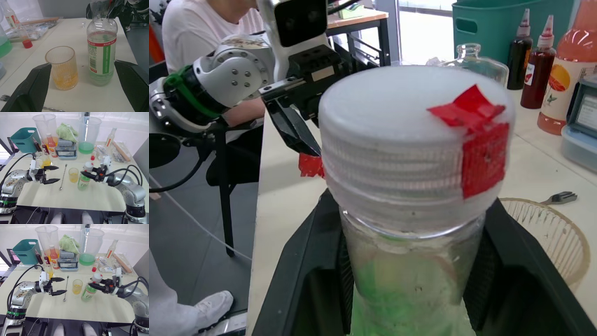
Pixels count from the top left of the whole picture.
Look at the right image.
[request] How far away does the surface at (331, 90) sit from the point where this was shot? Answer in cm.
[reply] 6 cm
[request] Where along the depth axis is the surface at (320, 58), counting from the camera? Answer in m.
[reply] 0.21 m
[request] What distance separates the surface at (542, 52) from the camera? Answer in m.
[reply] 0.44 m
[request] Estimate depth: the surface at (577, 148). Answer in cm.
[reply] 35 cm
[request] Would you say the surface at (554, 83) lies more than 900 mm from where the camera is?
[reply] no
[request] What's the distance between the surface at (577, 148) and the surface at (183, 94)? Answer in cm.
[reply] 46 cm
